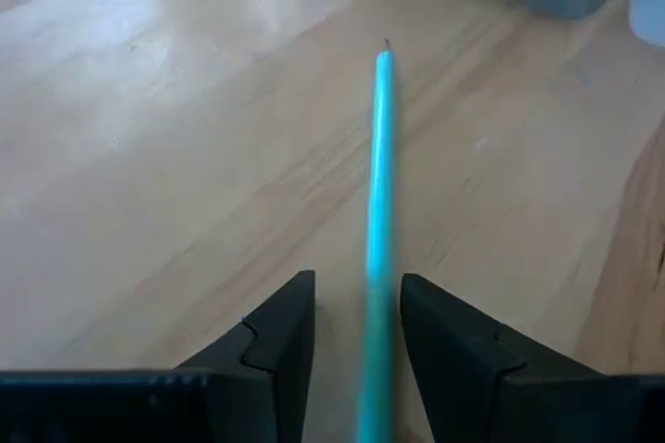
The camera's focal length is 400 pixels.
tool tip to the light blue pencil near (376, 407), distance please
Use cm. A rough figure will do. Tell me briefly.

The distance from the fingertips to the light blue pencil near (376, 407) is 3 cm.

